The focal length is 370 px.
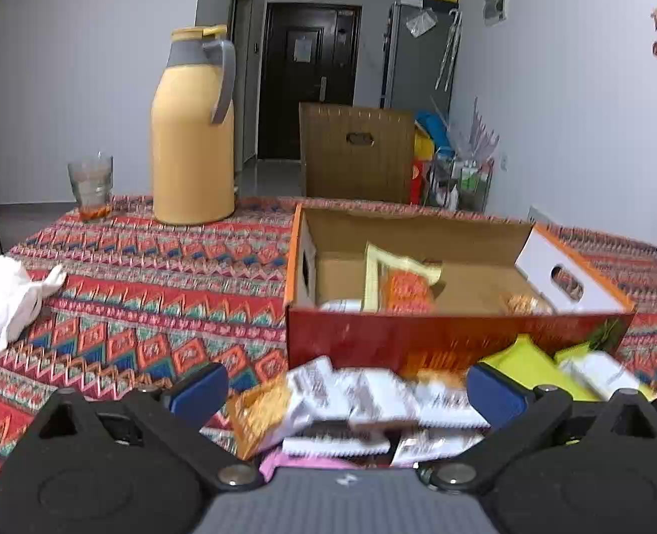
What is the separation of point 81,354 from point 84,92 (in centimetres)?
304.5

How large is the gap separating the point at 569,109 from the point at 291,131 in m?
3.858

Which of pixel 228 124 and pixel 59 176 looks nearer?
pixel 228 124

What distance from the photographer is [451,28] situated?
2.464 meters

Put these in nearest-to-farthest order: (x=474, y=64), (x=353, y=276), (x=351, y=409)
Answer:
(x=351, y=409), (x=353, y=276), (x=474, y=64)

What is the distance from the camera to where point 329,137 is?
1.124 metres

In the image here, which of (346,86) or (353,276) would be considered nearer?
(353,276)

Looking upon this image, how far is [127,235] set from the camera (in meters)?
0.506

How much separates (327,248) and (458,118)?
8.373 ft

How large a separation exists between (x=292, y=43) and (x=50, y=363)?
4.799 meters

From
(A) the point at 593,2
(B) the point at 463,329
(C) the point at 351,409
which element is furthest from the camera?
(A) the point at 593,2

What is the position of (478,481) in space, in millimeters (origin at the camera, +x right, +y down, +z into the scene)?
(27, 39, 56)

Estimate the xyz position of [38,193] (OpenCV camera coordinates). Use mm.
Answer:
(-2699, -684, 2654)

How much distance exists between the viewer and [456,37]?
2.481 m

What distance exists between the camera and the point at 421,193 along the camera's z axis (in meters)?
1.965

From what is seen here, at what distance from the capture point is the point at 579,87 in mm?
1084

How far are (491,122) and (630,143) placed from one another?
1.219m

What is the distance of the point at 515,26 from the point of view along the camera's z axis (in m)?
1.539

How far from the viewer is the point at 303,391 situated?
0.708ft

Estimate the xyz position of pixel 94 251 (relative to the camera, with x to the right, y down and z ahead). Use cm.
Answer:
(-32.9, -2.2, 45.2)

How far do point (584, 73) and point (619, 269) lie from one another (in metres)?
0.998

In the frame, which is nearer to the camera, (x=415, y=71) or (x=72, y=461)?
(x=72, y=461)

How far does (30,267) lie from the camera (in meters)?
0.399
